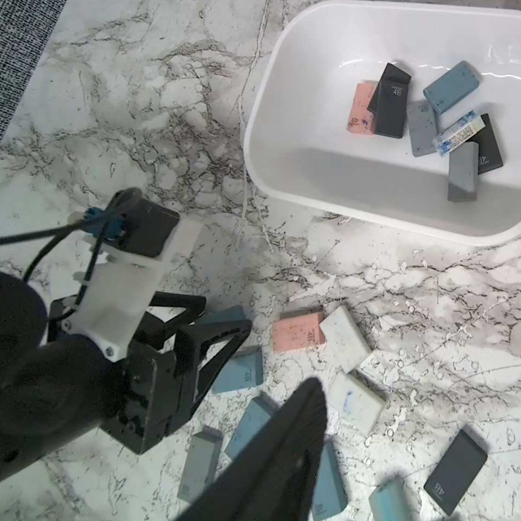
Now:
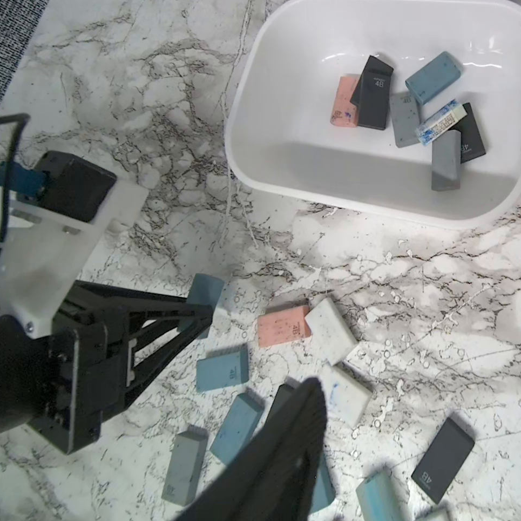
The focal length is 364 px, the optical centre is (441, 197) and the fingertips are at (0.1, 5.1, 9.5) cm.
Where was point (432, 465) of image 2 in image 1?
[444, 476]
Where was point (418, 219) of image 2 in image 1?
[434, 233]
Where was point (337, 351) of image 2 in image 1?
[351, 359]
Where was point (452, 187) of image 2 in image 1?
[469, 198]
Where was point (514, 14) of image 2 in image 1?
out of view
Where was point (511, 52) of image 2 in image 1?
out of view
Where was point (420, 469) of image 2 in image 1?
[433, 480]
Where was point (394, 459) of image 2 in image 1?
[407, 468]
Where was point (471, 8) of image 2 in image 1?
[490, 20]
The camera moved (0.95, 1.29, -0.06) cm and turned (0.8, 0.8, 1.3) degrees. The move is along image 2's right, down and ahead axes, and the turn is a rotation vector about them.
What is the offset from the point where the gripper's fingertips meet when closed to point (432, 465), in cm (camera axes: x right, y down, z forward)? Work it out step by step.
Same point in image 1: (444, 476)
Lens distortion: small
Without the rotation = (444, 476) rotated by (-0.8, -0.8, -1.3) degrees = (445, 484)
Disparity in y = 484 - 465 = 19 px
Pixels from centre = 484 - 197 = 287 px
Depth = (focal length · move down - pixels from centre · move ahead) / disparity = (364 · 1.29 - 287 · (-0.06)) / 19 = (469.56 - (-17.22)) / 19 = 486.78 / 19 = 25.6 cm
Right of the camera ≈ -0.6 cm
Down from the camera ≈ 17.6 cm
From the fingertips = (right, down, depth) - fingertips = (-0.6, 17.6, 25.6) - (0.1, 5.1, 9.5) = (-0.7, 12.5, 16.1) cm
Between the fingers? no
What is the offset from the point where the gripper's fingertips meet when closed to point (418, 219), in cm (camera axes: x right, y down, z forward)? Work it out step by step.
Same point in image 1: (434, 233)
Lens distortion: small
Without the rotation = (434, 233) rotated by (-0.8, -0.8, -1.3) degrees = (430, 238)
Disparity in y = 238 - 219 = 19 px
Pixels from centre = 238 - 197 = 41 px
Depth = (focal length · move down - pixels from centre · move ahead) / disparity = (364 · 1.29 - 41 · (-0.06)) / 19 = (469.56 - (-2.46)) / 19 = 472.02 / 19 = 24.8 cm
Right of the camera = (x - centre x) · depth / focal length = (418 - 441) · 24.8 / 364 = -1.6 cm
Down from the camera = (y - centre y) · depth / focal length = (219 - 197) · 24.8 / 364 = 1.5 cm
From the fingertips = (right, down, depth) - fingertips = (-1.6, 1.5, 24.8) - (0.1, 5.1, 9.5) = (-1.7, -3.6, 15.3) cm
Between the fingers? no
